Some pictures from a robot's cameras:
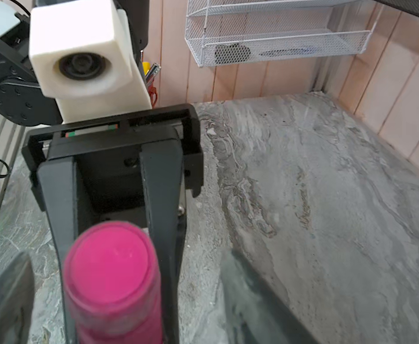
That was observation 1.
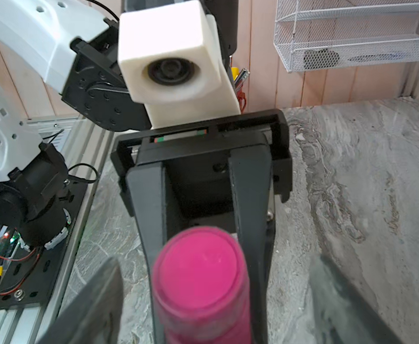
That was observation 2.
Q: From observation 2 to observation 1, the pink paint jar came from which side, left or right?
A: right
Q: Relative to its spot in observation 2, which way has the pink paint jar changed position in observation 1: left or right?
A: left
